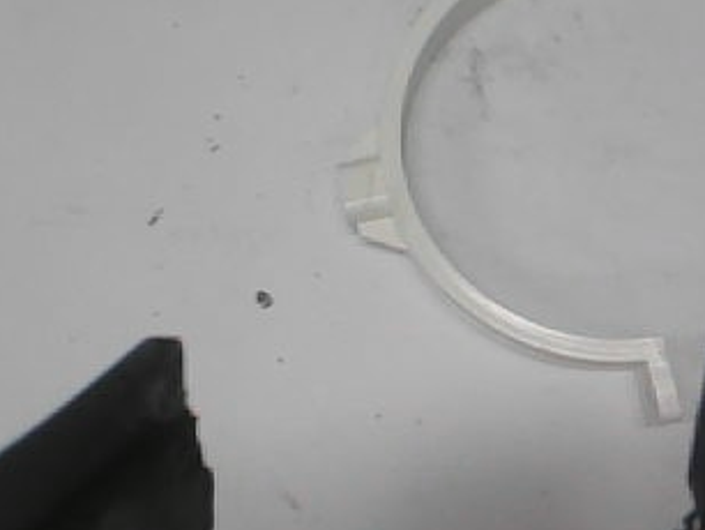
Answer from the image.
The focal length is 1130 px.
**Question:** Estimate depth: the surface at x=14, y=137.
**Answer:** About 0.320 m

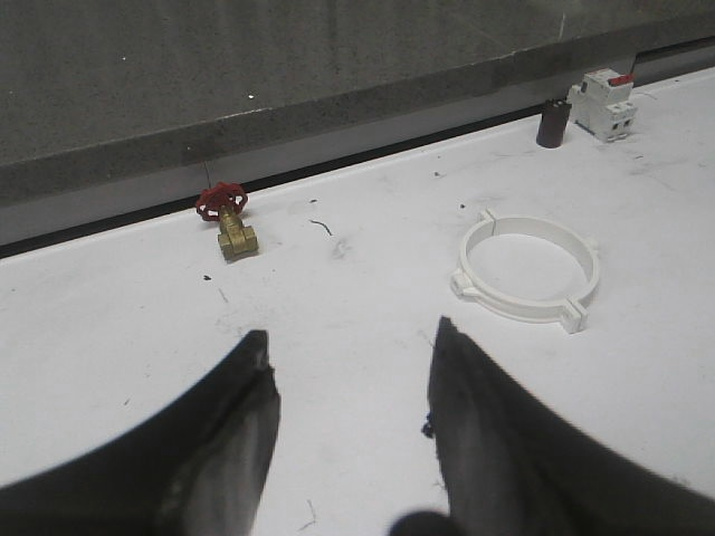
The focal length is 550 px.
**Question:** Estimate depth: the surface at x=321, y=49.
**Answer:** About 0.654 m

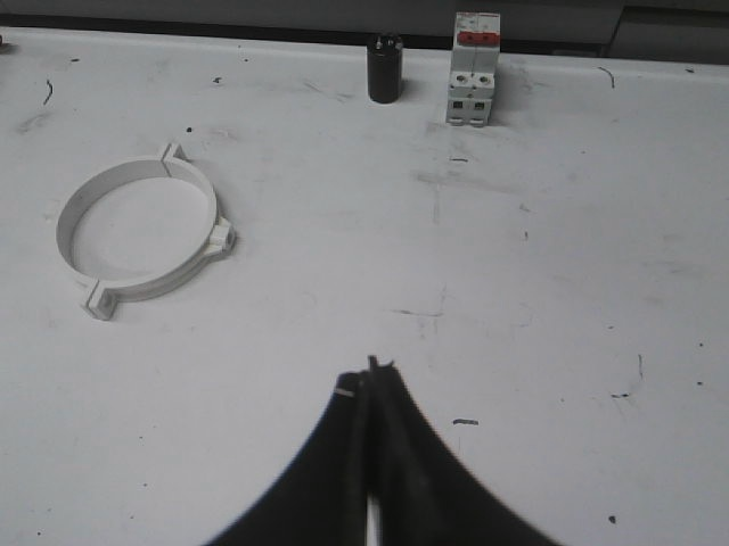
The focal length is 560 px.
**Question:** Estimate depth: the surface at x=476, y=80.
**Answer:** About 0.447 m

